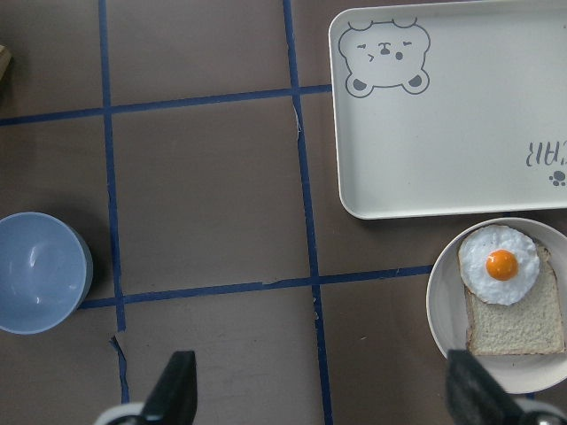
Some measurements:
How must the egg seen at (499, 260) translate in the camera frame (left/right, up/down, forward/back) to arrive where the plate seen at (520, 374) is? I need it in centimetres. Use signs: + is left and up and forward.
Answer: [-3.3, -13.3, 1.4]
In the image, to move the bread seen at (526, 327) to the egg seen at (499, 260), is the direction down or up?
Answer: up
which way from the bread seen at (526, 327) is the gripper in the image, left or right?
Answer: left
